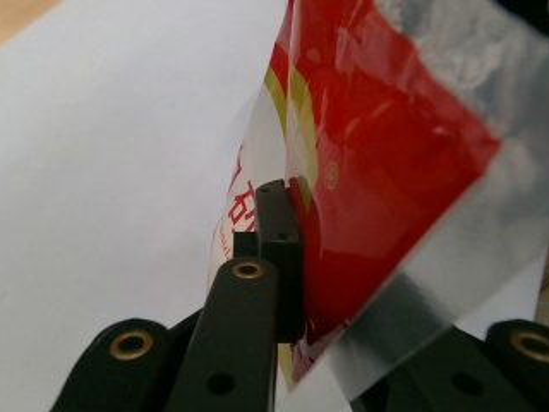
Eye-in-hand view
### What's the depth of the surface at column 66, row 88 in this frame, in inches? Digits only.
12.0

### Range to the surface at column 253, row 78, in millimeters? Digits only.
353

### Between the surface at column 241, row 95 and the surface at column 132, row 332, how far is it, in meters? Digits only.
0.306

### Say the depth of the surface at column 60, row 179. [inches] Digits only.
10.6

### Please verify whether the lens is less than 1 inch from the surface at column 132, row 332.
no

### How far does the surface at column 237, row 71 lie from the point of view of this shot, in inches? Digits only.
13.9

